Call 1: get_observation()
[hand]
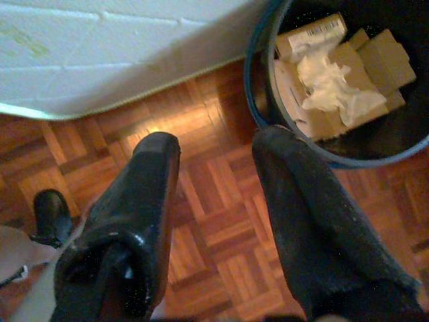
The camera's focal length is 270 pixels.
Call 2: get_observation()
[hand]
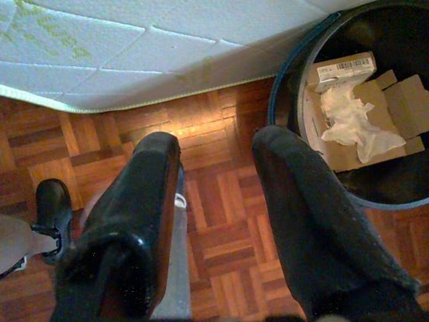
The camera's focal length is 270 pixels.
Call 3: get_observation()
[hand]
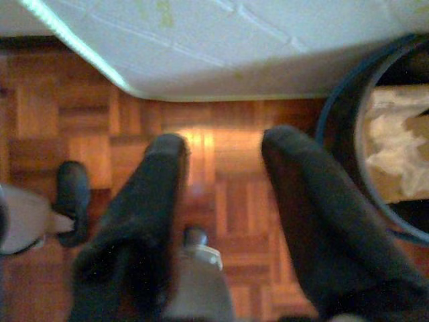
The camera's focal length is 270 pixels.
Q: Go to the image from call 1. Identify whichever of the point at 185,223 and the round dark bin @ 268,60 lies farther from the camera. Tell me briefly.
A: Farther: the point at 185,223
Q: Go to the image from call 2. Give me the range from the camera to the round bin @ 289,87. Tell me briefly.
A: Estimated at 40.7 cm.
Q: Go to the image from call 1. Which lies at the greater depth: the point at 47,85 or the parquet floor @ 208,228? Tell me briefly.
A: I'd go with the parquet floor @ 208,228.
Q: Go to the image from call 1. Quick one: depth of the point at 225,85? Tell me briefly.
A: I'd estimate 64.2 cm.
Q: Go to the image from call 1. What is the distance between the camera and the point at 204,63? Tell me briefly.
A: Estimated at 56.8 cm.
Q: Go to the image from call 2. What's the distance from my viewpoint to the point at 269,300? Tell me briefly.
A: 69.5 cm.
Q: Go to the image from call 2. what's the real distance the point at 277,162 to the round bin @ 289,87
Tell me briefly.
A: ~36.1 cm
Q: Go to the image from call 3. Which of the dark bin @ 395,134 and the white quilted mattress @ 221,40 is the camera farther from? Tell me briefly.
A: The dark bin.
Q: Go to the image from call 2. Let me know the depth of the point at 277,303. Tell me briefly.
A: 69.9 cm from the camera.
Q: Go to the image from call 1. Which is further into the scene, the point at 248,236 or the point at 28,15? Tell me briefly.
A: It would be the point at 248,236.
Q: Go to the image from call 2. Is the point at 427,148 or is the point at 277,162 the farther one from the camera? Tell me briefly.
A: My answer is the point at 427,148.
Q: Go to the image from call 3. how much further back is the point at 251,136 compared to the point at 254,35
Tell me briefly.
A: About 30.0 cm.
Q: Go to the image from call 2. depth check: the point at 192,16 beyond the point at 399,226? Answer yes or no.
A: no
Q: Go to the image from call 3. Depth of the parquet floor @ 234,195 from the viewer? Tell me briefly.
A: Around 65.6 cm.
